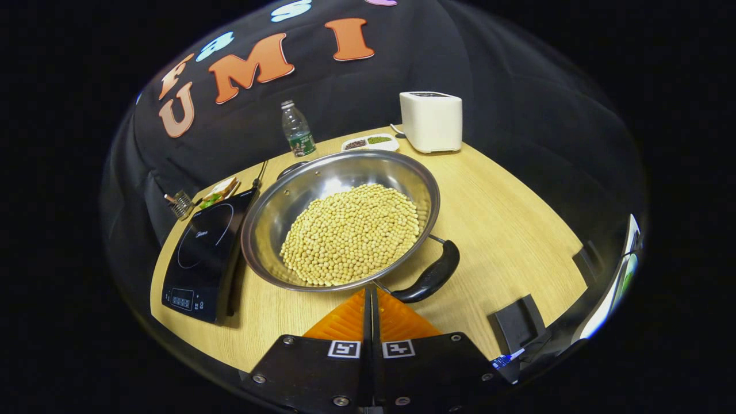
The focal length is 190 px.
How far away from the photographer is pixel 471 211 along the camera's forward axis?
0.786 feet

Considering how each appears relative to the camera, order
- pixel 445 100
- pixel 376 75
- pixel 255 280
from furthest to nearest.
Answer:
pixel 376 75 > pixel 445 100 > pixel 255 280

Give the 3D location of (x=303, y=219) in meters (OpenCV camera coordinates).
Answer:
(-0.098, 0.014, 0.271)

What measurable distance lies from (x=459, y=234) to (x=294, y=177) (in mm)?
268

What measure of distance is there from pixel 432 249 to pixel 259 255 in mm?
206

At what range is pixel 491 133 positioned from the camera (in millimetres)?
587

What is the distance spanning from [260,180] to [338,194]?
1.155 ft

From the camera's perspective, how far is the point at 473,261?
180 mm

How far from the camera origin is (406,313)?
0.321 feet

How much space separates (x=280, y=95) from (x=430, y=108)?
0.563m

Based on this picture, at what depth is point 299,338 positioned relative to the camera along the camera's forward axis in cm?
6.3

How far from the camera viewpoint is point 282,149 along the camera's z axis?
0.666 meters

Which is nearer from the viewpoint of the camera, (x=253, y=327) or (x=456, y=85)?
(x=253, y=327)

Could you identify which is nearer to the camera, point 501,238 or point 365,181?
point 501,238

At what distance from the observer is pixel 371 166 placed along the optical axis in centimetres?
28.4

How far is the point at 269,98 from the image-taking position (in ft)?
1.634

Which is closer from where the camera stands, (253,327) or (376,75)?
(253,327)

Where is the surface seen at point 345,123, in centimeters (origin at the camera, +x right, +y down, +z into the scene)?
(-9.0, -40.8, 66.7)

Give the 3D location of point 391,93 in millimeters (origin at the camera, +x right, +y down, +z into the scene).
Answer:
(97, -545, 599)

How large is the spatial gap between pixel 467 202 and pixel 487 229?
6.3cm

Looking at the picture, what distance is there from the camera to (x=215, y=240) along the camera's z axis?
9.09 inches

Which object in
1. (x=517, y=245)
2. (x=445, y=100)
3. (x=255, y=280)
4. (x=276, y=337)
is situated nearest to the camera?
(x=276, y=337)

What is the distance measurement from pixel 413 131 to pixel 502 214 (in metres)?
0.281
